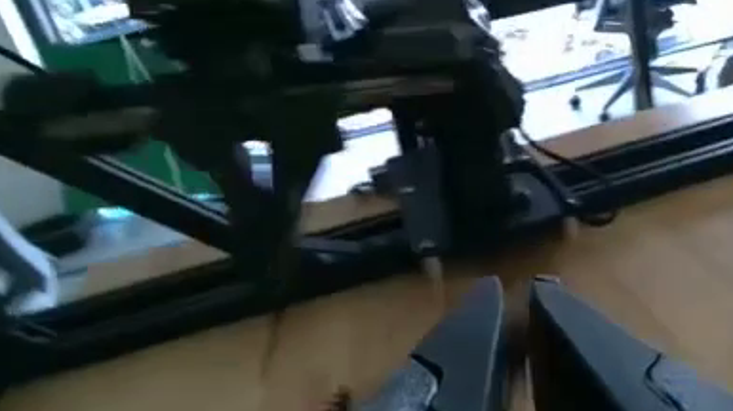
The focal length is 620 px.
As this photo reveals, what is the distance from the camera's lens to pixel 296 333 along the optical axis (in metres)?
0.425

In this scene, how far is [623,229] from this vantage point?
1.393 ft

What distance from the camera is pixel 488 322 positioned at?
0.271 ft

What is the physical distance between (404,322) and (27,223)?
2825 mm

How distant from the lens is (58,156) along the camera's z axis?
406 millimetres

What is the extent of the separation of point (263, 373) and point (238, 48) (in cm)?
21.7

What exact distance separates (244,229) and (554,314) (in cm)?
18.4

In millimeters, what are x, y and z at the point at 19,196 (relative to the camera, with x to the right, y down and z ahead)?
(-1409, -37, 2791)

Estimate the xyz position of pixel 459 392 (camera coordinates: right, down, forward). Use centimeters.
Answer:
(1.0, 2.0, 6.4)

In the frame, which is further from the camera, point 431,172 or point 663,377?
point 431,172

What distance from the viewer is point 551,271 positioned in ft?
1.326

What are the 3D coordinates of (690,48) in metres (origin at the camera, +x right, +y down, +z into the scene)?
(1.522, -0.743, 2.687)

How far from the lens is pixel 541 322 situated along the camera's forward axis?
87mm

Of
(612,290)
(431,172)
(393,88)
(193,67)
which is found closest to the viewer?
(193,67)

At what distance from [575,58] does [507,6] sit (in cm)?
207.2

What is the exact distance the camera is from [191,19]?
25.0 cm

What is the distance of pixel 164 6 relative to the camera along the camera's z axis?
0.725 feet

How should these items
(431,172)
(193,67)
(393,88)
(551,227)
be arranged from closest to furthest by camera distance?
(193,67) → (393,88) → (551,227) → (431,172)

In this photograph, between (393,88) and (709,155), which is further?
(709,155)

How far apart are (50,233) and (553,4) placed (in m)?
2.547

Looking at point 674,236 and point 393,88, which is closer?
point 393,88

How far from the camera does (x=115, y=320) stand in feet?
1.580

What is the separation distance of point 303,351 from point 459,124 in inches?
7.21
